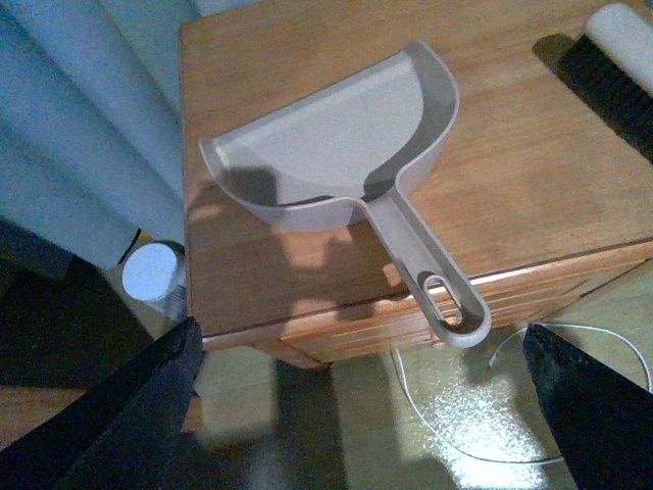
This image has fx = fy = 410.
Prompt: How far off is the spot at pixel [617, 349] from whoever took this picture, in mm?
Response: 721 mm

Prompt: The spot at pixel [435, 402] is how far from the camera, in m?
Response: 0.740 m

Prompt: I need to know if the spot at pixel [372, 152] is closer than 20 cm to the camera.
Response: no

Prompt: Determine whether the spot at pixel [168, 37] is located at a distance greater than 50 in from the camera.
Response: no

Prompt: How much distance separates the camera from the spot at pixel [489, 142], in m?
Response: 0.361 m

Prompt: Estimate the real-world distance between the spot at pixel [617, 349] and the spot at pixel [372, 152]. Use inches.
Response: 25.5 in

